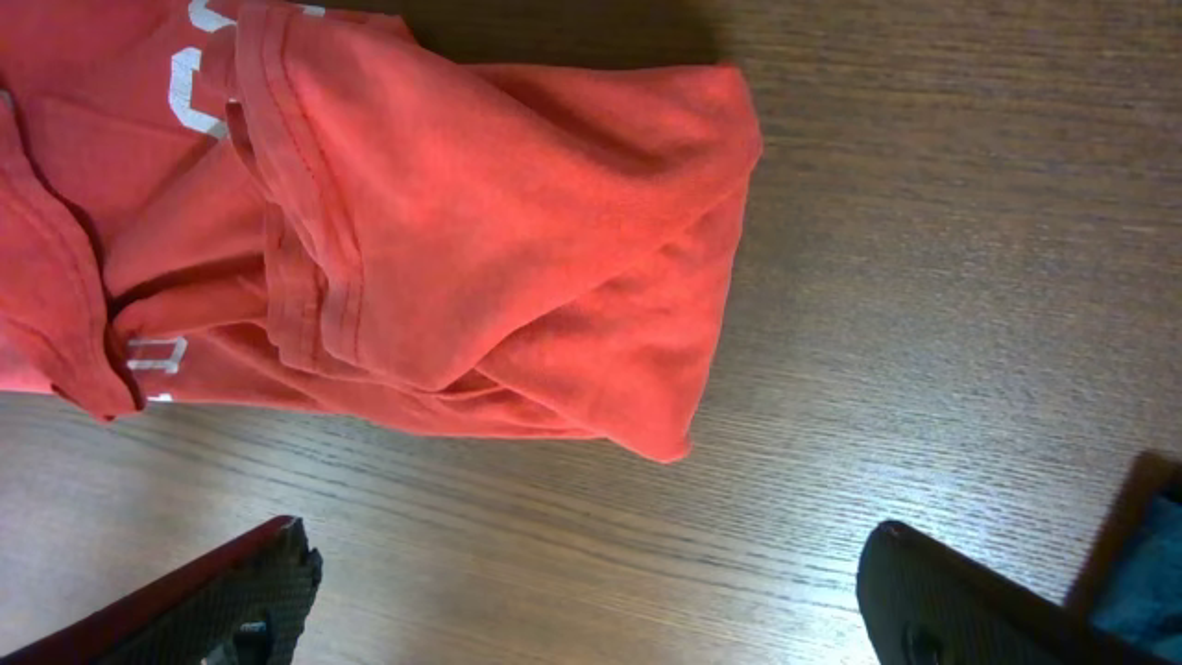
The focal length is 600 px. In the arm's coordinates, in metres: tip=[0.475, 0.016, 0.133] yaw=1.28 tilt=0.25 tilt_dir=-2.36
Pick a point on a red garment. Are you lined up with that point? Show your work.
Red garment: at (342, 224)
Going straight down, the gripper lands at: (657, 344)
Offset right in the picture ≈ -0.102 m
Offset up in the picture ≈ 0.035 m
Picture right, in the arm's axes = (cos(yaw), sin(yaw)) = (cos(1.28), sin(1.28)) = (0.287, 0.958)
Picture up, in the arm's axes = (-sin(yaw), cos(yaw)) = (-0.958, 0.287)
Move = offset right · picture right + offset up · picture up = -0.102 · (0.287, 0.958) + 0.035 · (-0.958, 0.287) = (-0.063, -0.088) m
New position = tip + move = (0.475, 0.016) + (-0.063, -0.088) = (0.412, -0.072) m
Distance to move = √((-0.063)² + (-0.088)²) = 0.108 m
Lined up (within 0.02 m)? 0.108 ≥ 0.02, so no
